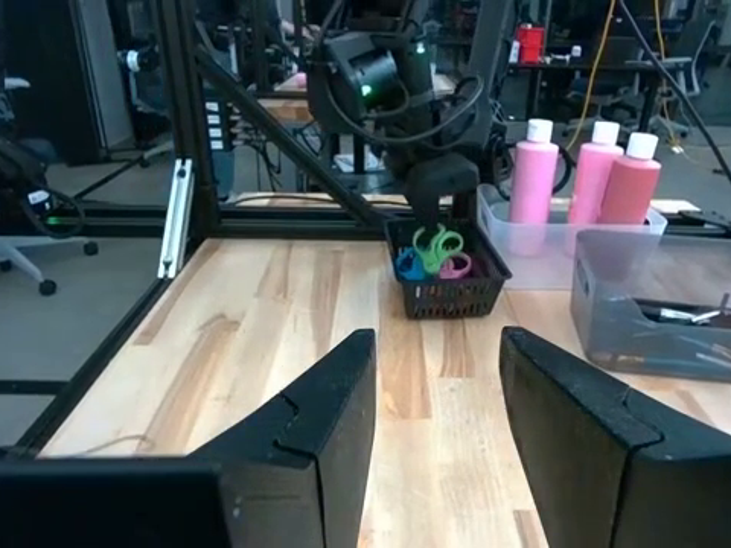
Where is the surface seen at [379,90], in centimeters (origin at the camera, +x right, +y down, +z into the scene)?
(1.3, -15.6, 42.4)

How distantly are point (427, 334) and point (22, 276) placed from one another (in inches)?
99.95

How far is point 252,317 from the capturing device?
509mm

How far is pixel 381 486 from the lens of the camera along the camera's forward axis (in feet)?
1.074

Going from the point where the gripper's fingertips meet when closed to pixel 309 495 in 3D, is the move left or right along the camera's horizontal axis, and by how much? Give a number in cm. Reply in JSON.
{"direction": "left", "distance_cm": 2.5}

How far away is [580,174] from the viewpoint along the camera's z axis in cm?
57.2

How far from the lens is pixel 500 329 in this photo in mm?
484

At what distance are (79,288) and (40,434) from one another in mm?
2192

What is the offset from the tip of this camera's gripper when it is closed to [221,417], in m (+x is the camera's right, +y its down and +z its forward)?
(-0.126, 0.090, 0.277)

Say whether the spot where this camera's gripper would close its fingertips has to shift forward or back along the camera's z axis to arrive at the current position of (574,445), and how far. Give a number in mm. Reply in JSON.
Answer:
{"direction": "back", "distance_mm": 32}

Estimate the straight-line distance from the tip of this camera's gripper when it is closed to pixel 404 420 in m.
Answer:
0.286

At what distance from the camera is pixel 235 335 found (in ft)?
1.571

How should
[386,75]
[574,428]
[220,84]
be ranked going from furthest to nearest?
[220,84] → [386,75] → [574,428]

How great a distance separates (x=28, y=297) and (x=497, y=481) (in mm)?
2452

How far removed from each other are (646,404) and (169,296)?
538mm

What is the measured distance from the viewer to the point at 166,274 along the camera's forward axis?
22.88 inches

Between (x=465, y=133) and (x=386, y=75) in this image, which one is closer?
(x=386, y=75)

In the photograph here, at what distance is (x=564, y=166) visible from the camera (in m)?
0.613

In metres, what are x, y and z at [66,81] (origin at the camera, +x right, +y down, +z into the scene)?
(-1.967, -1.271, 3.409)

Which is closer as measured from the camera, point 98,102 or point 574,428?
point 574,428

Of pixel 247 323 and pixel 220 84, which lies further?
pixel 220 84

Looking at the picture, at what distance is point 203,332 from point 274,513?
0.461 meters

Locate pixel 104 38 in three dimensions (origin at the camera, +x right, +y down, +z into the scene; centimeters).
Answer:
(-178.3, -161.3, 352.3)

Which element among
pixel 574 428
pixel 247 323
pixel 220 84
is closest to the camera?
pixel 574 428

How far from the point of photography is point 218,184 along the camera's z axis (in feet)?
2.259

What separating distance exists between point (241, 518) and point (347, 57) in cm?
41.3

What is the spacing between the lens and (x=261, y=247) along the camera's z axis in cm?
65.5
